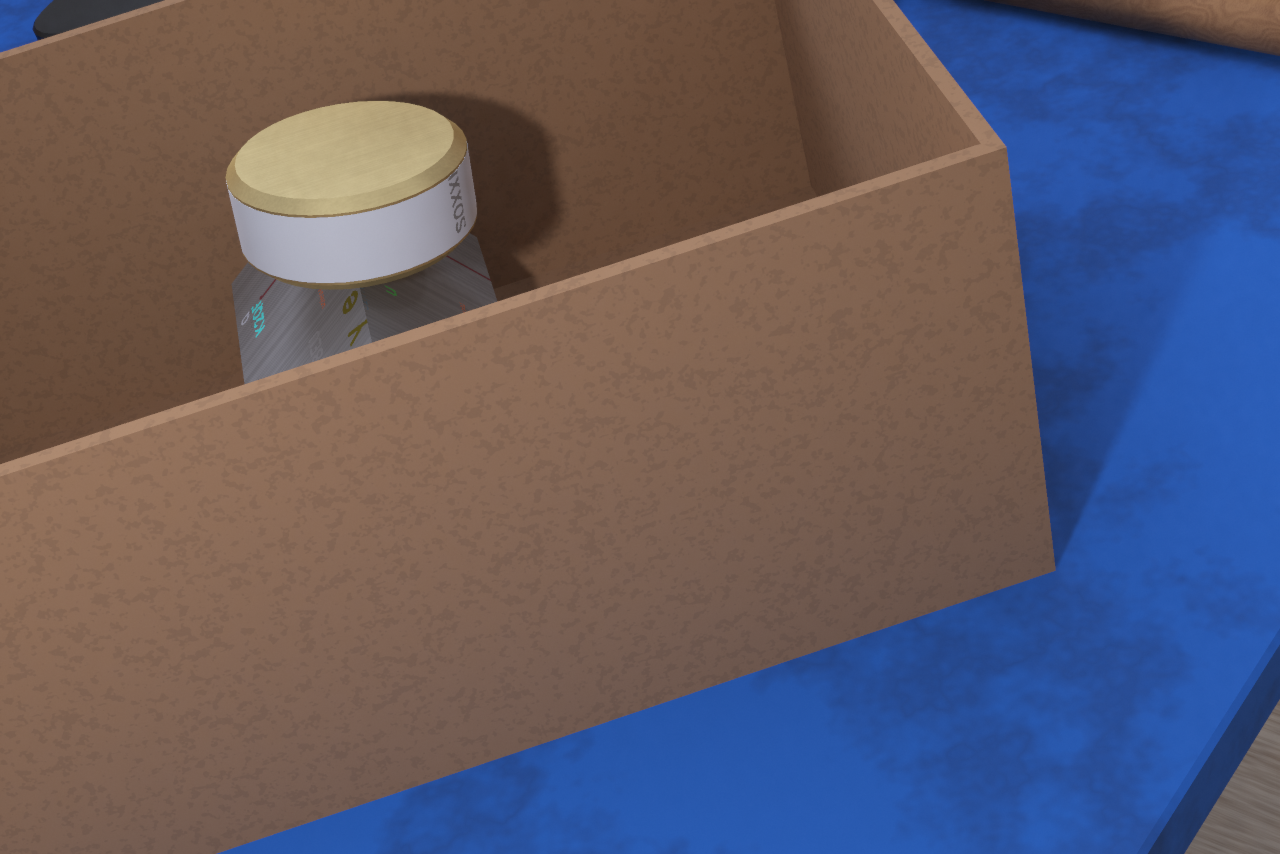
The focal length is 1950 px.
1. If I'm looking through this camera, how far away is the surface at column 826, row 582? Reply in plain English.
628 mm from the camera.
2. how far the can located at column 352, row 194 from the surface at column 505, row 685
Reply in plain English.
Just about 171 mm.
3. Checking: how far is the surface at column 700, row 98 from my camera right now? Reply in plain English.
Close to 804 mm.
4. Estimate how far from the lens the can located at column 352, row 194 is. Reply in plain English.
Estimated at 651 mm.
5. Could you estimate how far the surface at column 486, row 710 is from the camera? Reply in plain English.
627 mm.
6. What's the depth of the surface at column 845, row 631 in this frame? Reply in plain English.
Looks like 644 mm.
